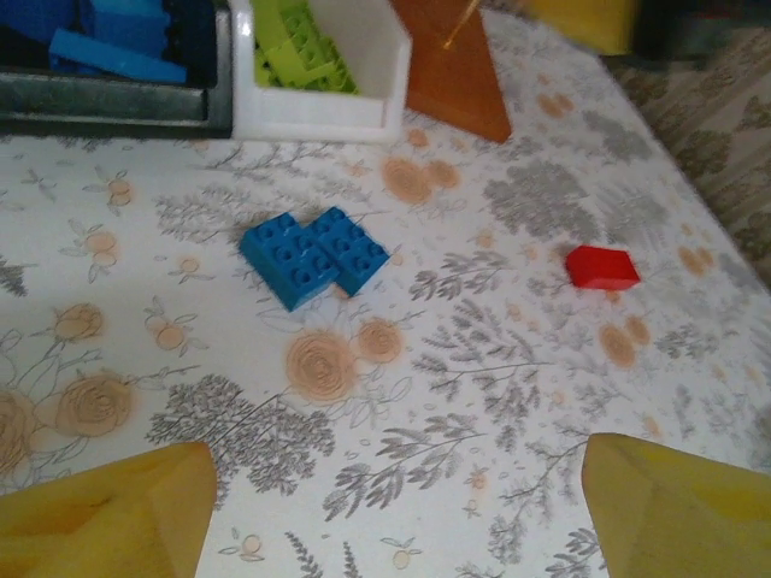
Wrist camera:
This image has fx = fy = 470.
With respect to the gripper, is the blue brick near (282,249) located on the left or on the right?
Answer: Left.
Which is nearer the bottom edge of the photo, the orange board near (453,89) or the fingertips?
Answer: The fingertips.
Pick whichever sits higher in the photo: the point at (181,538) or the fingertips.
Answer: The fingertips.
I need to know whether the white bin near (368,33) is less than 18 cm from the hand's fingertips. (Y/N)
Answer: N.
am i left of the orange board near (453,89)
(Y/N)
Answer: Y.
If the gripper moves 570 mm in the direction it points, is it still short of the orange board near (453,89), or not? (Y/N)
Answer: N.
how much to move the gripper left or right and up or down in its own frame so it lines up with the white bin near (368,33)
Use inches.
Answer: Left 0.7 in and up 3.6 in.
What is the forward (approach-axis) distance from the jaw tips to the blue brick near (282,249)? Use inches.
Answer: 6.6 in.
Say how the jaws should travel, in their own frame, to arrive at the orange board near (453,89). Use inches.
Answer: Right 2.2 in, up 2.0 in and forward 15.7 in.
